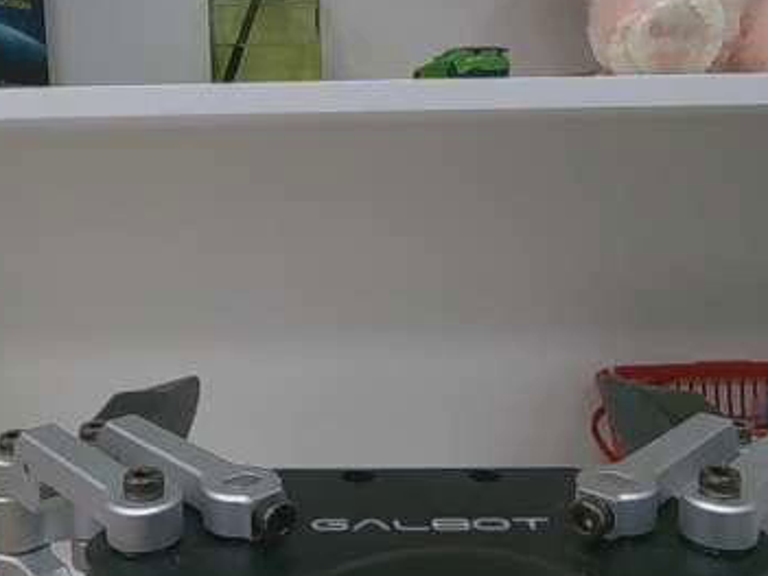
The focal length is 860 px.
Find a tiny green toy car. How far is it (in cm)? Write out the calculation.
Location: (469, 62)
Endpoints: (429, 62), (508, 62)
Size in pixels = 508 - 429 = 79 px
Real size ≈ 5.0 cm
Depth = focal length · real size / size in pixels = 860 · 5.0 / 79 = 54.4 cm
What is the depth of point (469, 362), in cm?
73.9
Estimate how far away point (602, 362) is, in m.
0.74
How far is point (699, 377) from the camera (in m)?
0.73
